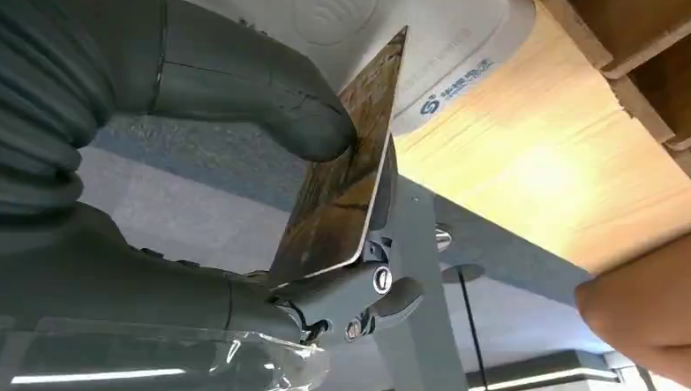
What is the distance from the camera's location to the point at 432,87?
0.566 ft

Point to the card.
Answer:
[348, 174]

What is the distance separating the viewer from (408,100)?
0.177 m

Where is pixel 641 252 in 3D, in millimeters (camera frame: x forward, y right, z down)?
(387, 301, 58)

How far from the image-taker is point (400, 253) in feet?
4.060

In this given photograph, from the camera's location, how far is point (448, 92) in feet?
0.575

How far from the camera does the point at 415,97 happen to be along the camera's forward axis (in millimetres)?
177

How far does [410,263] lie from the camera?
4.049 ft

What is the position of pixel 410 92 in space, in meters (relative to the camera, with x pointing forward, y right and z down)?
(0.173, 0.029, -0.047)

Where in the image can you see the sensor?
(426, 46)

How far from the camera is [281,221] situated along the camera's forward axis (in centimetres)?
172.0

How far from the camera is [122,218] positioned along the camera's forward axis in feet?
5.350
